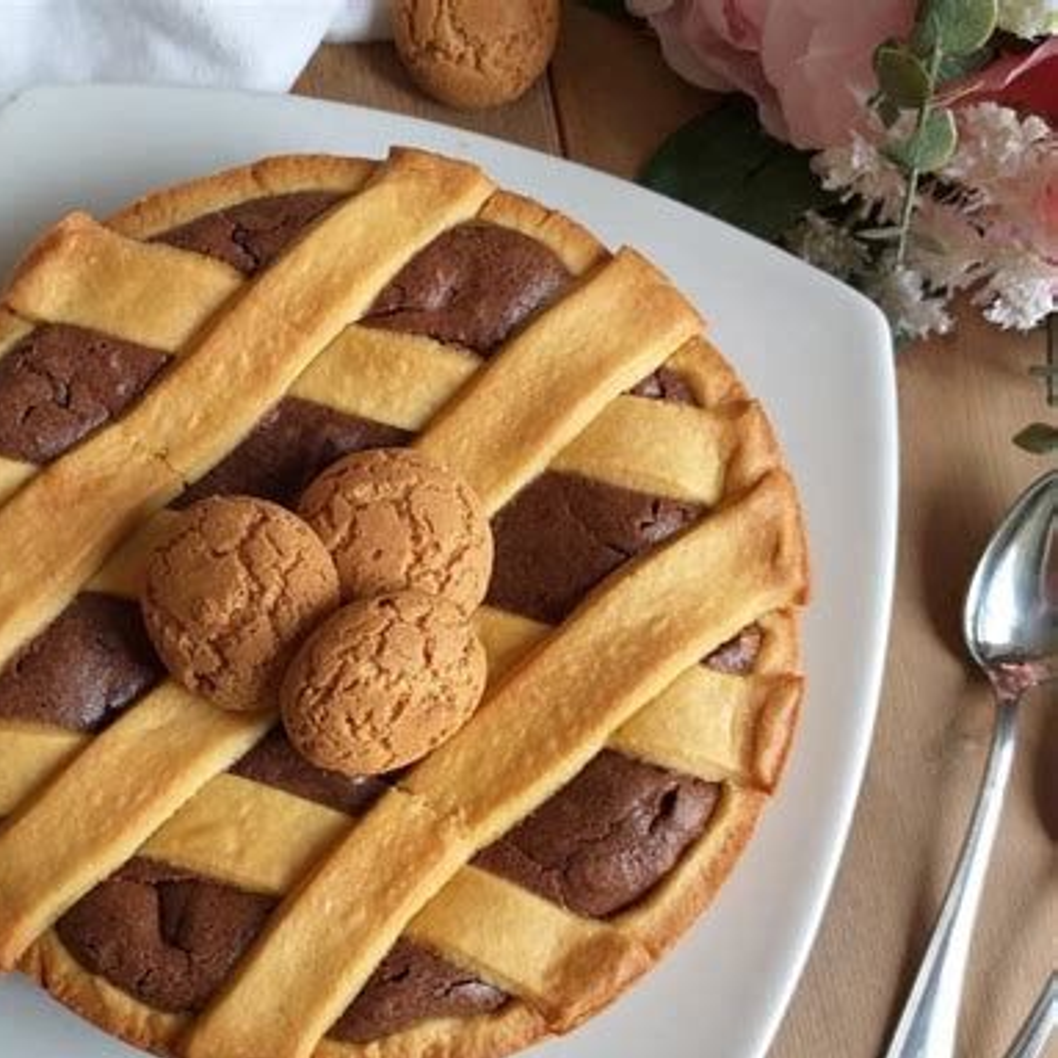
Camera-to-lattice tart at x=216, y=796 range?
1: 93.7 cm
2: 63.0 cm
2
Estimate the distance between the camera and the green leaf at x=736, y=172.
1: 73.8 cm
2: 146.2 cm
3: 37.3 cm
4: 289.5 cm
1
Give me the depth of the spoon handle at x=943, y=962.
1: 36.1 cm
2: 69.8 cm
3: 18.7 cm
2
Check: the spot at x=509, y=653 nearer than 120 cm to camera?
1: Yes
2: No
1
